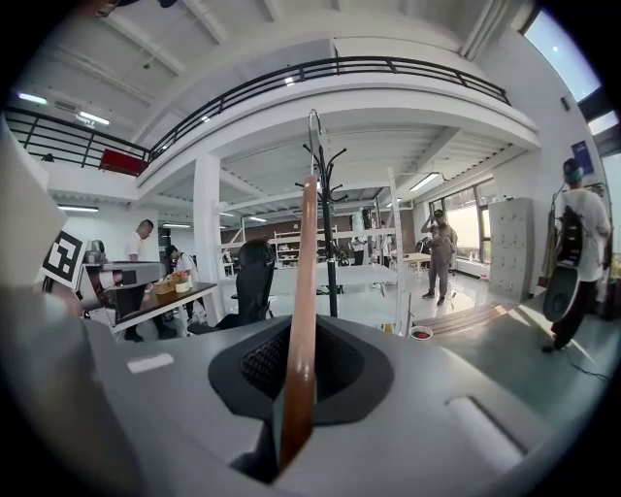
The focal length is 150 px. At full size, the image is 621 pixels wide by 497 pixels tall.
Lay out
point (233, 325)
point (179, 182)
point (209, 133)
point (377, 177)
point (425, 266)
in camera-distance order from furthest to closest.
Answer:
point (425, 266)
point (377, 177)
point (179, 182)
point (209, 133)
point (233, 325)

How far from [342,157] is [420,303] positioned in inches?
123.98

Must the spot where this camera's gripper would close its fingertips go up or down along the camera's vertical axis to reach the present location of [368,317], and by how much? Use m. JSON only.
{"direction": "down", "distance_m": 0.687}

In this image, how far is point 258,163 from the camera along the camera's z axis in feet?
7.82

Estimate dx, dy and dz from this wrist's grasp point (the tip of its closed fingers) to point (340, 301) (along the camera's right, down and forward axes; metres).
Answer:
(0.390, 0.683, 1.675)

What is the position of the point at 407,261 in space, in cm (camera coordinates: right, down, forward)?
(221.3, 40.5, 298.3)

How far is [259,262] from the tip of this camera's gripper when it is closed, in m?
0.81

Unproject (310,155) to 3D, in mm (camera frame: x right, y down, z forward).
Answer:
(-1, -1529, 2323)

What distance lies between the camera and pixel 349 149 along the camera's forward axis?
2.17 meters

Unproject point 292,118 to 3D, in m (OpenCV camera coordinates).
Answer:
(-0.176, -1.260, 1.210)

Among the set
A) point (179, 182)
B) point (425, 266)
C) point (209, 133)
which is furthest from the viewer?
point (425, 266)

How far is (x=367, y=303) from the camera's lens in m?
1.62

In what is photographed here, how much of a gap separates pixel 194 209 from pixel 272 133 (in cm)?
127.6

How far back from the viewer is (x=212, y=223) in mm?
1547

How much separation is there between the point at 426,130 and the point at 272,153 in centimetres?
245.3

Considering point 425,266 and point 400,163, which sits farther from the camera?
point 425,266

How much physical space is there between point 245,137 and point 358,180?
282.3 centimetres

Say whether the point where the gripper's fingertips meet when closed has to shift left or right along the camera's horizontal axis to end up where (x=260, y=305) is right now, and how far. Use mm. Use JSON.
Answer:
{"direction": "left", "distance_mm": 365}

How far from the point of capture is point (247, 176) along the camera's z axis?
2.80m

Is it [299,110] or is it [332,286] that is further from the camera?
[299,110]

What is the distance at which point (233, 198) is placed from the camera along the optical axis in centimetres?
389.4

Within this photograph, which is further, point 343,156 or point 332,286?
point 343,156

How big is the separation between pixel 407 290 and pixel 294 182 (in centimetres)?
374.8

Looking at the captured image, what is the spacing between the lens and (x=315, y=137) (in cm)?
184.3

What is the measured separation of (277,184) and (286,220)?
1611 mm

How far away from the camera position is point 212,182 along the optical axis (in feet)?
5.12

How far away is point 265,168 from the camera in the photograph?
2.59 meters
